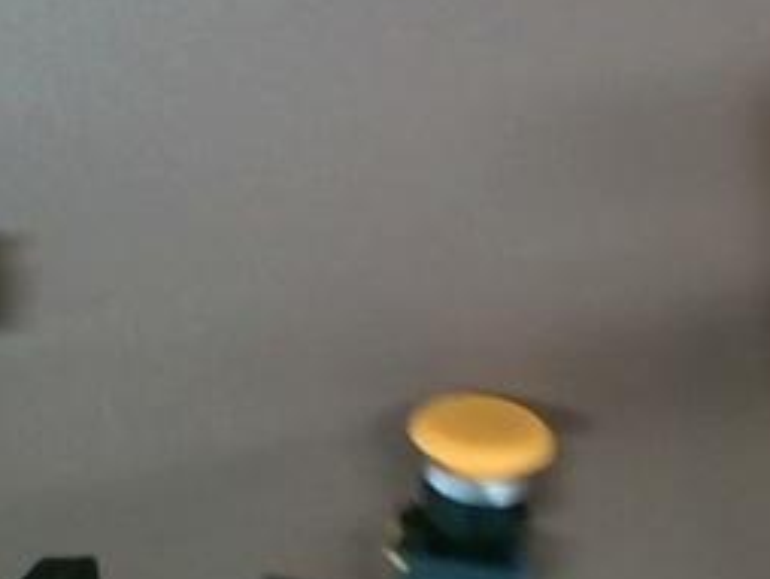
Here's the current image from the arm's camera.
Prompt: i need the depth for the yellow-orange cap at (x=483, y=438)
In inches, please. A rough figure will do. Leave out the unit.
Response: 13

